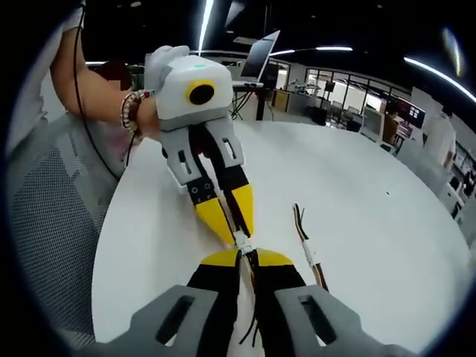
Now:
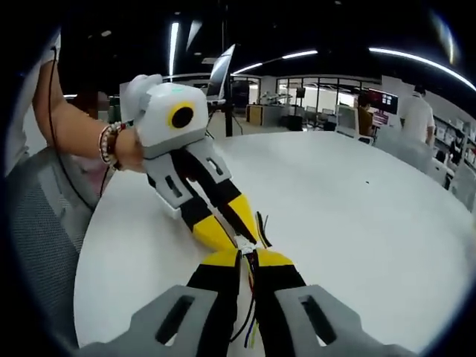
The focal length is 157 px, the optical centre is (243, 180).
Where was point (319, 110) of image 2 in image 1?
[345, 107]
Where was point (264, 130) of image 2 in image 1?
[289, 118]
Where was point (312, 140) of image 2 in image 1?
[336, 138]
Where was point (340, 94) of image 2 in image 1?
[368, 96]
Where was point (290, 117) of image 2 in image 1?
[316, 108]
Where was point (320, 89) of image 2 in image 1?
[349, 86]
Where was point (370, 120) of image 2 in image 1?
[395, 129]
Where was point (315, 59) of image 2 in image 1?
[349, 57]
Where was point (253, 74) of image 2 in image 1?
[284, 60]
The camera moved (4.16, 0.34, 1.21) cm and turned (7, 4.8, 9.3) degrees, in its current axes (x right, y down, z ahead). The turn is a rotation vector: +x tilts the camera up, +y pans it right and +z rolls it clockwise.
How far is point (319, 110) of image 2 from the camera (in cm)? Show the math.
Same point in image 1: (345, 107)
Lens distortion: too large to triangulate
Estimated depth: about 469.7 cm
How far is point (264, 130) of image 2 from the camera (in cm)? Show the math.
Same point in image 1: (289, 118)
Lens distortion: too large to triangulate
Estimated depth: about 423.9 cm
